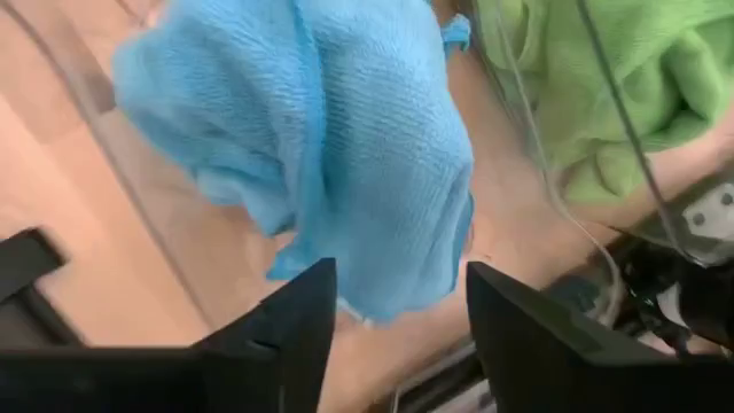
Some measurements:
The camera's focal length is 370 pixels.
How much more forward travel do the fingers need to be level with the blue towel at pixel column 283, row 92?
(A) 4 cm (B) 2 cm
(B)
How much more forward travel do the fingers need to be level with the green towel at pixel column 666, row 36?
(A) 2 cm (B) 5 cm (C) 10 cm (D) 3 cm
(C)
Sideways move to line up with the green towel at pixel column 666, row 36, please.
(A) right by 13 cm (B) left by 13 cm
(A)
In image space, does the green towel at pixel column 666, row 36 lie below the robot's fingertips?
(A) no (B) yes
(A)
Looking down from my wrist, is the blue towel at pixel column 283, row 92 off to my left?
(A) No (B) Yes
(B)
